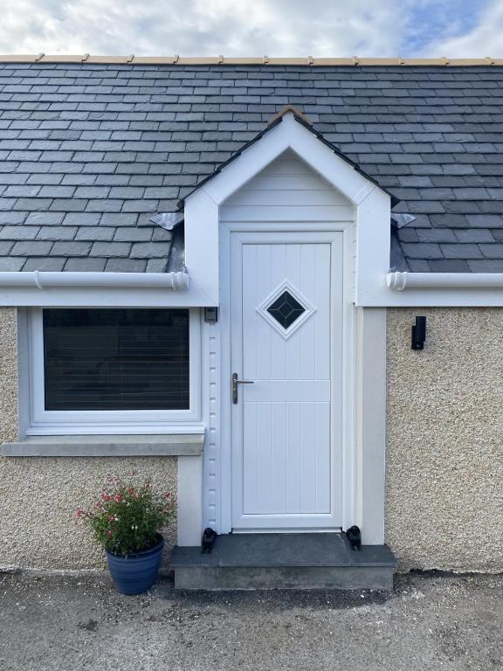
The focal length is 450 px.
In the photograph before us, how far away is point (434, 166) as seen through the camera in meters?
5.16

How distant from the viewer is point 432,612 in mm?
3742

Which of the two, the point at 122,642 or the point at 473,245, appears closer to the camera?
the point at 122,642

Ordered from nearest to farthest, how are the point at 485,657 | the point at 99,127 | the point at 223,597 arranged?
the point at 485,657 → the point at 223,597 → the point at 99,127

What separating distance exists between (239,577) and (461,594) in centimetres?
197

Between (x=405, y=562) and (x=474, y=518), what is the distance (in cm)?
78

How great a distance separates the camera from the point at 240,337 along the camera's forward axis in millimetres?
4477

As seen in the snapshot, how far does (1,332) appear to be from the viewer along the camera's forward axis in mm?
4129

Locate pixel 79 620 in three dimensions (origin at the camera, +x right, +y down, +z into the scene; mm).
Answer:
(-1391, 2299, 3623)

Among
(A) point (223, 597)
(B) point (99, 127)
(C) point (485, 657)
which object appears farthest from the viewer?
(B) point (99, 127)

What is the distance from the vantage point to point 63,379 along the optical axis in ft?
14.3

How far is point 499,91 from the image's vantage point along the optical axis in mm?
6477

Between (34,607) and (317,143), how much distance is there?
475 centimetres

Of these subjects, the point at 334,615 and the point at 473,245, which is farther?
the point at 473,245

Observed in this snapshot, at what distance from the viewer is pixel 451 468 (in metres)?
4.26

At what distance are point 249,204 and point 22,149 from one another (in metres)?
2.99

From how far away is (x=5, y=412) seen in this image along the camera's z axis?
416cm

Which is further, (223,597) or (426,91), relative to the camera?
(426,91)

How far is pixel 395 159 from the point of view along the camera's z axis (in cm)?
521

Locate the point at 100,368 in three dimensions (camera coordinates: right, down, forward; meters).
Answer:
(-1.46, 0.32, 4.35)

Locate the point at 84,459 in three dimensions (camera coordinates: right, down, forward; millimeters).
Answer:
(-1553, 1148, 4172)

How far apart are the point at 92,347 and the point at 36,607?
7.43 feet

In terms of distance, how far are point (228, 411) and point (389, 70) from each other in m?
5.82
